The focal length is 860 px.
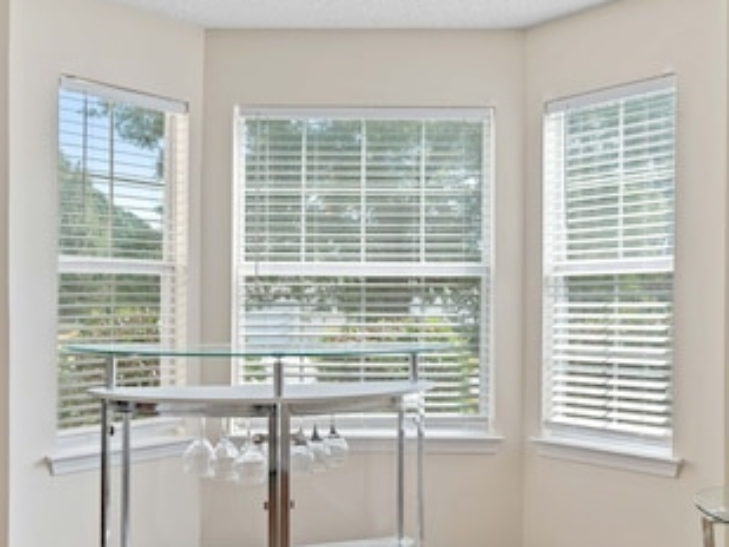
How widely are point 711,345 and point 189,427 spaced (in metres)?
2.02

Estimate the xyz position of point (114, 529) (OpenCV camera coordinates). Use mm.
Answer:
(-890, 912, 3022)

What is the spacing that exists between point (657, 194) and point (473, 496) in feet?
5.28

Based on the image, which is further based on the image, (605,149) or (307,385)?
(605,149)

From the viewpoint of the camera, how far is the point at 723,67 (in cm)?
335

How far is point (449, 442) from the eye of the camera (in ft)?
13.1

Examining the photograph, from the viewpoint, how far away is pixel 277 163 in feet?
13.4

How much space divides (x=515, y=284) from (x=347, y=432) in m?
1.05

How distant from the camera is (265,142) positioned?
13.4ft

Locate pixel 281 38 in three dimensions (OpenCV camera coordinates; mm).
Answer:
(-387, -1099, 4053)

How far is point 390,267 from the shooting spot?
4.08m

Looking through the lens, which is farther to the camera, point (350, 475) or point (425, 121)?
point (425, 121)

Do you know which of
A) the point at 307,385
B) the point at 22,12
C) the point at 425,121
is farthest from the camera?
the point at 425,121

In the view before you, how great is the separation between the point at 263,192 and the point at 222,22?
2.60 ft

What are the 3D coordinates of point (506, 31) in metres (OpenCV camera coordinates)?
(0.67, -1.13, 4.06)

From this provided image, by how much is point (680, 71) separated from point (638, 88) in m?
0.19

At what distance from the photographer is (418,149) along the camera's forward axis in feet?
13.4

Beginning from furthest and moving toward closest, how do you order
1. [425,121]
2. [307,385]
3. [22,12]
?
[425,121] → [22,12] → [307,385]

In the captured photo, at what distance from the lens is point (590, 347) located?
3808 mm

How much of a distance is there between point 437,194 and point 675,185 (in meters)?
1.08

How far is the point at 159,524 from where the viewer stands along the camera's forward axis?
2916 millimetres

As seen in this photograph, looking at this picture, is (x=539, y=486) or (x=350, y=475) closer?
(x=350, y=475)

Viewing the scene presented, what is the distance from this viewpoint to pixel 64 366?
3.57 meters
